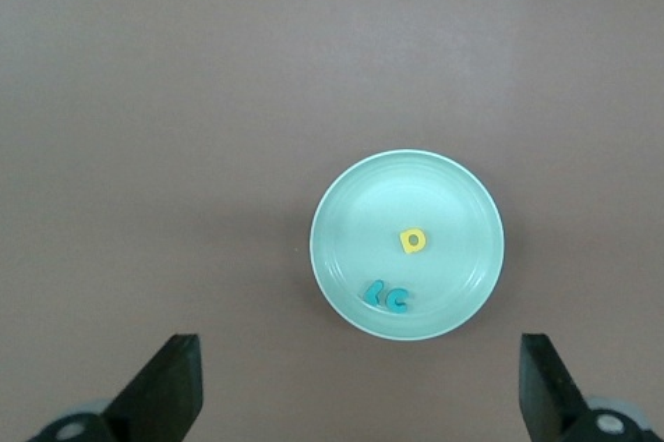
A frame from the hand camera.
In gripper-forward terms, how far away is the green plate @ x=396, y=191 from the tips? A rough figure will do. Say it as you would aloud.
forty centimetres
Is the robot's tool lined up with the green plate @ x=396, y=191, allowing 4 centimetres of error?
yep
